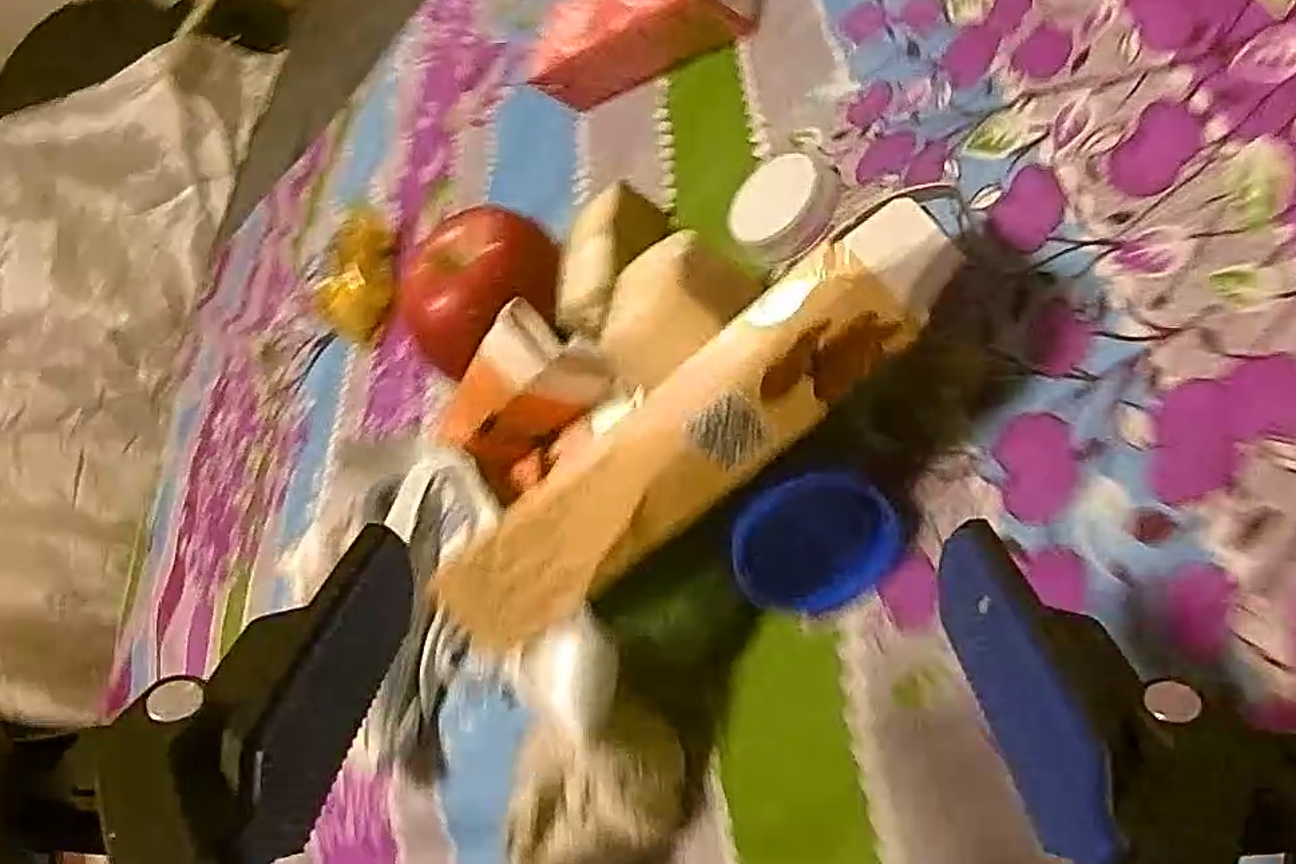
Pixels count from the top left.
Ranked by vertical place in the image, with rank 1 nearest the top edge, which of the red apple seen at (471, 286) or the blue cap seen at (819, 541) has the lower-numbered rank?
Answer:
The red apple.
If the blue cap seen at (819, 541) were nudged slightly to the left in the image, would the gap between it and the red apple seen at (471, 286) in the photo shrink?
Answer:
Yes.
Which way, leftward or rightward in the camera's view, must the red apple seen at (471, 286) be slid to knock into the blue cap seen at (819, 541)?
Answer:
Rightward.
